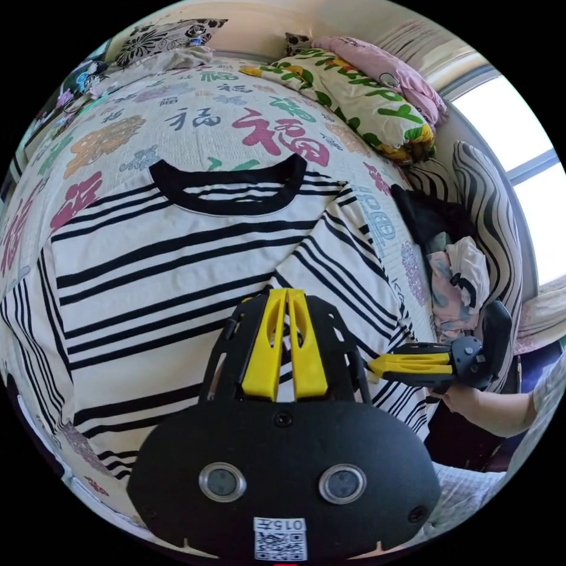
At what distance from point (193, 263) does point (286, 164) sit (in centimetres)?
22.5

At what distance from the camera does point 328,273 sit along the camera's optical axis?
9.17 inches

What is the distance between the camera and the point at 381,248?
31.1 cm

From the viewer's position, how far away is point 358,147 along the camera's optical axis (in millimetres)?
448

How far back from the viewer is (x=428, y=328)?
1.146ft

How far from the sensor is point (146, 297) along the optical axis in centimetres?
14.4

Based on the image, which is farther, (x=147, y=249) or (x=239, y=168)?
(x=239, y=168)

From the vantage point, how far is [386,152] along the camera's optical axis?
50.9 centimetres

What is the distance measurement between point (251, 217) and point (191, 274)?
102 mm

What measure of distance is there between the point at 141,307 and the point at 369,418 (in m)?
0.202

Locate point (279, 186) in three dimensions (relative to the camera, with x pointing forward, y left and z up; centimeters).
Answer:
(24.1, 0.6, 15.0)

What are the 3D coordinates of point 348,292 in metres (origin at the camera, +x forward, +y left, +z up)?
(0.241, -0.097, -0.014)

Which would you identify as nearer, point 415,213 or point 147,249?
point 147,249

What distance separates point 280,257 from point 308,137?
1.174ft

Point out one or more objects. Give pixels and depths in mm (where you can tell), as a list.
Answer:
- striped t-shirt (195, 274): 168 mm
- bed (116, 135)

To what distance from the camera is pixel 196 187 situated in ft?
0.620

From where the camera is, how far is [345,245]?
26.2 cm

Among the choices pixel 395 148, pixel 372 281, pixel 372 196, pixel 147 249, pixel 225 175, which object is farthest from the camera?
pixel 395 148
